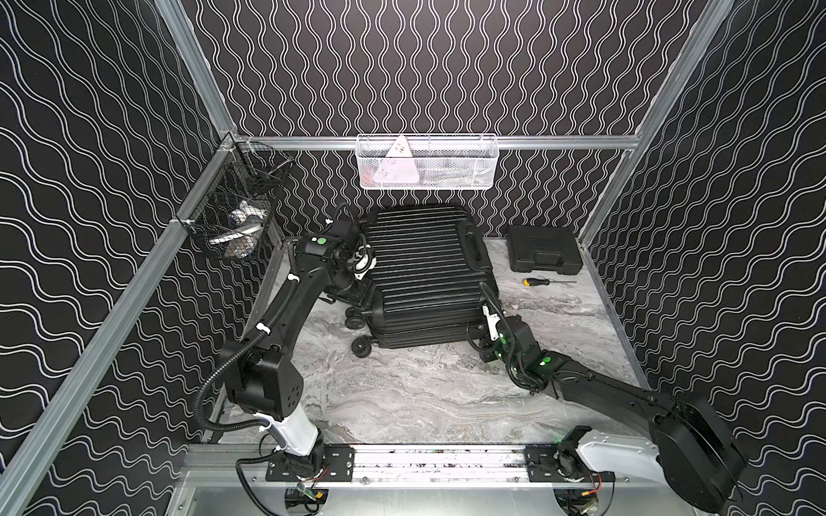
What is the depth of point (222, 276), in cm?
91.1
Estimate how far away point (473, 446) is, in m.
0.793
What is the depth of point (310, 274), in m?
0.532
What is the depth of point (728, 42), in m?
0.696
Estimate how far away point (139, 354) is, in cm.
63.5
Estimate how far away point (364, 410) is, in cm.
84.0
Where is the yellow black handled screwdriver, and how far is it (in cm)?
(527, 281), 107.9 cm
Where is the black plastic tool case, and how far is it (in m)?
(550, 249), 1.126 m
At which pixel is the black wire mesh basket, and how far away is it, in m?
(231, 216), 0.856 m
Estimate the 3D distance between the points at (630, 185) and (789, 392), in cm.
66.4
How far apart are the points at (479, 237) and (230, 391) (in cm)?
72.4
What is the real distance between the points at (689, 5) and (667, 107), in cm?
21.7
